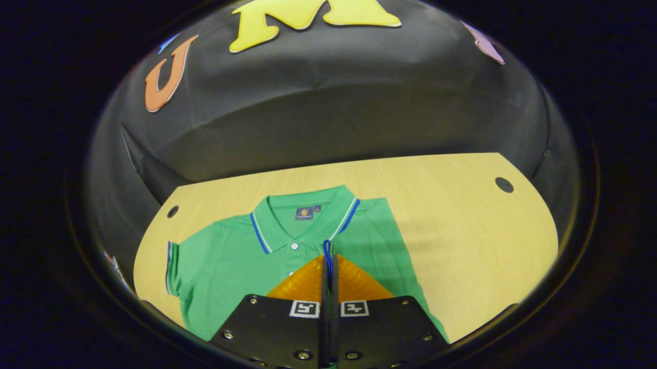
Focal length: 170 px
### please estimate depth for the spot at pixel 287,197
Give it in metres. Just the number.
0.279

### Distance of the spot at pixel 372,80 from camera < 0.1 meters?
No.

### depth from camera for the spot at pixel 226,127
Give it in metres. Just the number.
0.289

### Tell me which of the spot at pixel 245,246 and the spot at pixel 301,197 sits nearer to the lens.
spot at pixel 245,246

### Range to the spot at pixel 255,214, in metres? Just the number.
0.249

